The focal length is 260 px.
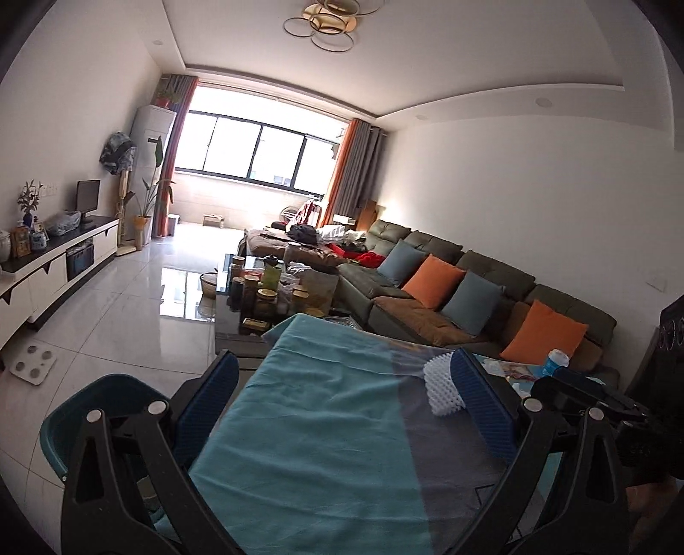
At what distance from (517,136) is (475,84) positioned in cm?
63.5

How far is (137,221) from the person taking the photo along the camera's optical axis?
234.3 centimetres

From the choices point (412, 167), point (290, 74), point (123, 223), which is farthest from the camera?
point (412, 167)

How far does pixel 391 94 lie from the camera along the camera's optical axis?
8.503 feet

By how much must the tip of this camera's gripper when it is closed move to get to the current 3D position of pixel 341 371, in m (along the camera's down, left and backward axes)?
(0.099, 0.002, -0.228)

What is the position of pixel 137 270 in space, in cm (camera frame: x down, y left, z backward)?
(-6.9, 199.0, -197.4)

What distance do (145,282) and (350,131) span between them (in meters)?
3.433

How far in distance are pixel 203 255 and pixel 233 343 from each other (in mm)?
2458

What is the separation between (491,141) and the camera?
210.0 cm

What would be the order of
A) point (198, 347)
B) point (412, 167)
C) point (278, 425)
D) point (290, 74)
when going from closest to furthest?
point (278, 425) < point (198, 347) < point (290, 74) < point (412, 167)

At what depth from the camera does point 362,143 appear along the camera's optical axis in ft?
12.140

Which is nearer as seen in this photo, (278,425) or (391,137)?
(278,425)

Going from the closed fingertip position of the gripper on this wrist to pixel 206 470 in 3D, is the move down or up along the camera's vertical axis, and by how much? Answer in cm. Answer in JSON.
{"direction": "down", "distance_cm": 12.3}

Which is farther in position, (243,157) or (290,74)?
(243,157)

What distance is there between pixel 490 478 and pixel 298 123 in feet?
16.283

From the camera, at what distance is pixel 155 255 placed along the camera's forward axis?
95.69 inches

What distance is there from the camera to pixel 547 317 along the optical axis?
3.866ft

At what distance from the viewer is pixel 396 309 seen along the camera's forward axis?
173.0 centimetres

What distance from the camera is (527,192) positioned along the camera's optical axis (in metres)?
1.742

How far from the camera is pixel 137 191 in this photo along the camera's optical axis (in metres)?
2.272

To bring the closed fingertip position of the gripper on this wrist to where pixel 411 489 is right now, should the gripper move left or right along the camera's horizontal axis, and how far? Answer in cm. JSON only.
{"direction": "right", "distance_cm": 6.5}

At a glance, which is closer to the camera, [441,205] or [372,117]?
[441,205]

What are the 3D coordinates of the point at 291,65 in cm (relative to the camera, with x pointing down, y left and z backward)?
(-240.8, 58.6, -221.9)

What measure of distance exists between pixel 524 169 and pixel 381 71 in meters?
1.715

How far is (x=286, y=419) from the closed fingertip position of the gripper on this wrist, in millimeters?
170

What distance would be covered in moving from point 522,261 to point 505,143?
120.0cm

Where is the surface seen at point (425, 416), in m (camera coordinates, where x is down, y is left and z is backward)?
(0.184, -0.109, -0.301)
